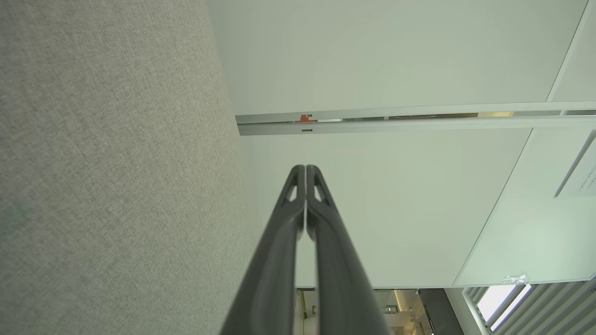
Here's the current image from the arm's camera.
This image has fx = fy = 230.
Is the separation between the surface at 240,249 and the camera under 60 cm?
yes

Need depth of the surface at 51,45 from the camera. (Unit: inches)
4.8 in

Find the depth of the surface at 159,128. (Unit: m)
0.208 m

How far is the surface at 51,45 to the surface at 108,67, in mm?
37 mm

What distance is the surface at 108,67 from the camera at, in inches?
6.2 in

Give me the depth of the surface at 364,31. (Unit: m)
0.594 m

